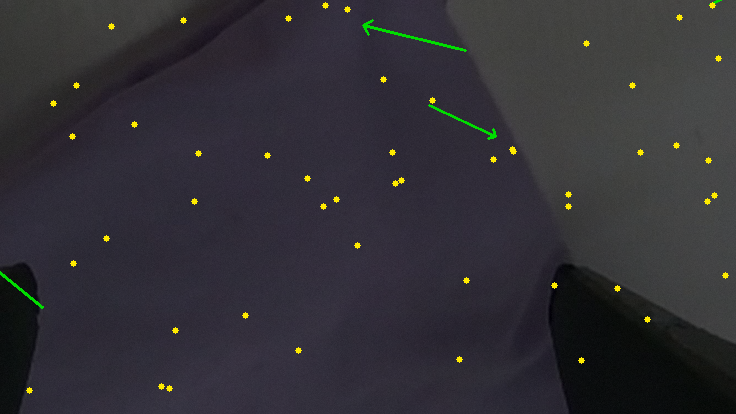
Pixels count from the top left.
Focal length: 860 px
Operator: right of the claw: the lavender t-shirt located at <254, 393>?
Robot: nope
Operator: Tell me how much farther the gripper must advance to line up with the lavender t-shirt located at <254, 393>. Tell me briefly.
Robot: 2.1 inches or so.
